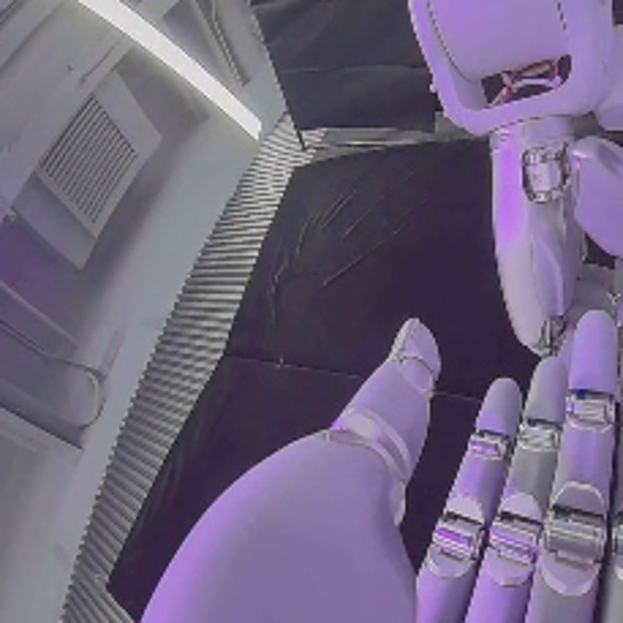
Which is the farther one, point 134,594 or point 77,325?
point 77,325

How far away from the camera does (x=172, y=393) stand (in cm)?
138.1

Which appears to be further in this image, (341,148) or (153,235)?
(153,235)

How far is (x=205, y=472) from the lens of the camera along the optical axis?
1.02m

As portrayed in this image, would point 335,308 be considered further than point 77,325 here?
No

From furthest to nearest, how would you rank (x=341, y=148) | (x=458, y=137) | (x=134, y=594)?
(x=341, y=148)
(x=458, y=137)
(x=134, y=594)

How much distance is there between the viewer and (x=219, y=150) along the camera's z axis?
7.391 ft

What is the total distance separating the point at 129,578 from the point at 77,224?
151.4cm

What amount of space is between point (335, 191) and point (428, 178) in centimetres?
34.7

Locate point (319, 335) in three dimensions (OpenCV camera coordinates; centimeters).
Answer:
(2.3, 5.4, 104.7)

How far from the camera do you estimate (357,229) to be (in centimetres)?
117.7

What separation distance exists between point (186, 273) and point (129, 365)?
1.455 feet

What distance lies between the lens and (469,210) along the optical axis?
97.8 centimetres

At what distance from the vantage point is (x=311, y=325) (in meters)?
1.08

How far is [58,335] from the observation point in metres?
1.75

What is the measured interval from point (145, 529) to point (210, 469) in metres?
0.30

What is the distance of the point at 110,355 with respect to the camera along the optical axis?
1.71m

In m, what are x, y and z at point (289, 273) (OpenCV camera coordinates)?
(-0.073, -0.104, 1.264)

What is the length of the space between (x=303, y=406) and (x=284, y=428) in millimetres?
69

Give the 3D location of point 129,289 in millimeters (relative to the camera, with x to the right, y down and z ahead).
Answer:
(-942, -132, 1856)

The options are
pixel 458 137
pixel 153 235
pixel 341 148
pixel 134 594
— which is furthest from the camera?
pixel 153 235

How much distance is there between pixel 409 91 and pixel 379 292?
629 mm

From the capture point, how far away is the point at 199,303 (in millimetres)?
1562
